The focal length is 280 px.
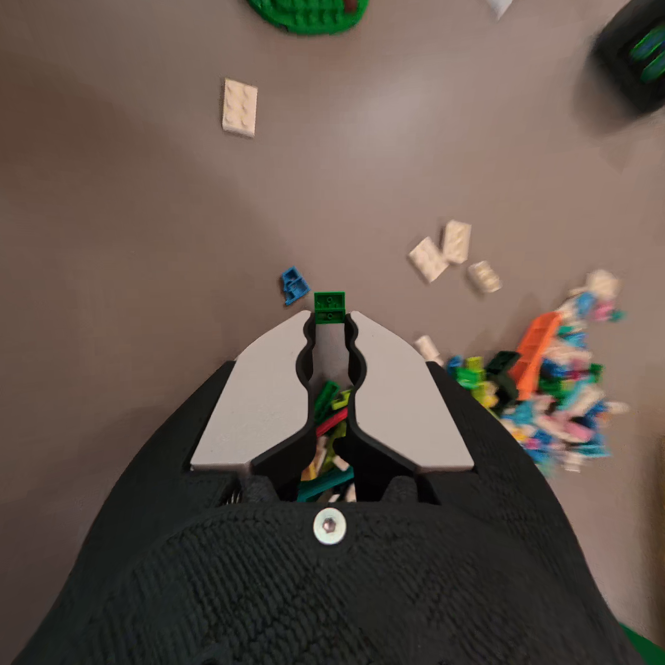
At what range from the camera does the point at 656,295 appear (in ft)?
0.83

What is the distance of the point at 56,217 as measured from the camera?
5.02 inches

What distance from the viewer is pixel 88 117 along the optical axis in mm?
131

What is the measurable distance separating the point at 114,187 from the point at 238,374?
12.0 cm

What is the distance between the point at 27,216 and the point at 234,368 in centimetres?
12.6

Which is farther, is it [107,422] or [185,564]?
[107,422]

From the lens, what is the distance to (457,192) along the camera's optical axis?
0.622 ft

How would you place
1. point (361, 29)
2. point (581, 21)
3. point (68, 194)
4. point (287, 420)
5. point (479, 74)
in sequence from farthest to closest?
point (581, 21) → point (479, 74) → point (361, 29) → point (68, 194) → point (287, 420)

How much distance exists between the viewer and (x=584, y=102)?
221 mm

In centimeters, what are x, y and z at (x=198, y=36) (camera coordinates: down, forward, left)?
(-15.2, 14.3, 6.9)

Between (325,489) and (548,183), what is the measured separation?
26.7cm

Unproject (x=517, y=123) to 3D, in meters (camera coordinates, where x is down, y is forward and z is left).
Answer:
(-0.152, 0.203, -0.134)

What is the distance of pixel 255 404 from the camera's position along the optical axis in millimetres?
79

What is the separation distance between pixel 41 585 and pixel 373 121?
29.3 centimetres

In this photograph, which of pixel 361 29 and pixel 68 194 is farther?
pixel 361 29

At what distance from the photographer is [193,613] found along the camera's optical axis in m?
0.04

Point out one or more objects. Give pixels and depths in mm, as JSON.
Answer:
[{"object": "grey table", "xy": [144, 233], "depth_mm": 138}, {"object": "small green plate", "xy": [329, 301], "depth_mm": 142}]

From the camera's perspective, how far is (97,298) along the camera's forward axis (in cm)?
13.2
